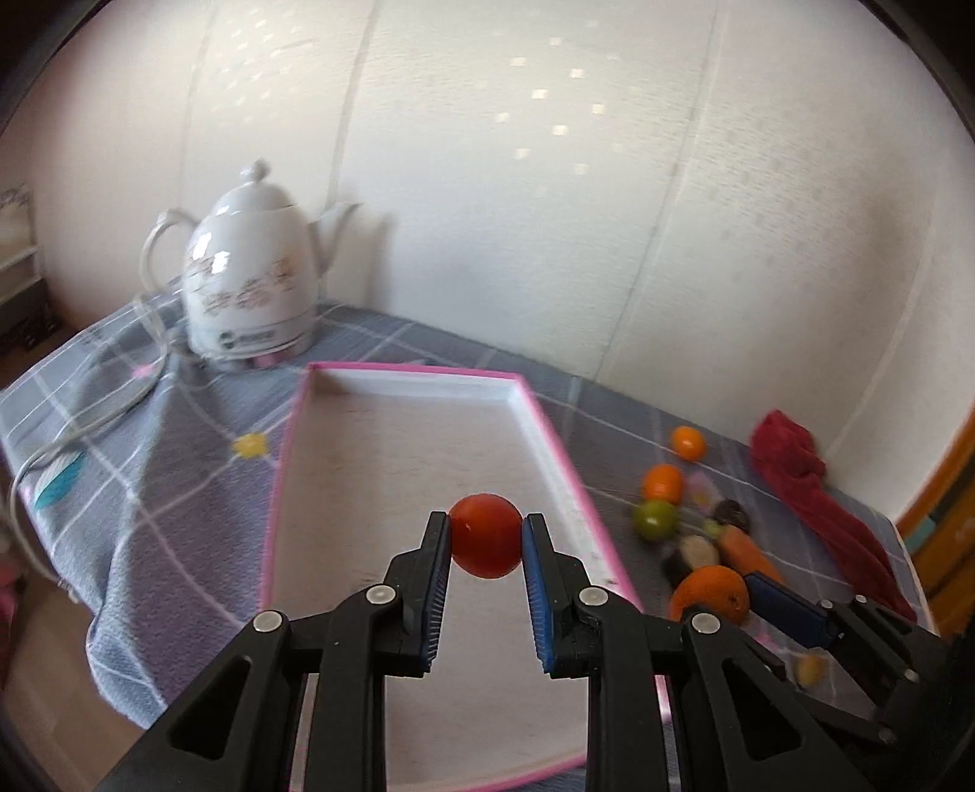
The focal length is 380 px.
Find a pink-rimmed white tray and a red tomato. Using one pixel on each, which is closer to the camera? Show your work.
Pink-rimmed white tray: at (384, 446), depth ≈ 27.3 cm
Red tomato: at (485, 523), depth ≈ 11.8 cm
Comparison: 11.8 < 27.3
Closer: red tomato
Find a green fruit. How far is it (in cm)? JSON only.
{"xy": [655, 518], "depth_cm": 24.6}
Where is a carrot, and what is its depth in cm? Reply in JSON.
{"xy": [739, 551], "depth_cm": 23.7}
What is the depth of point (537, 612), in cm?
8.2
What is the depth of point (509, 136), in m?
0.311
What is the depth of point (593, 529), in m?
0.223
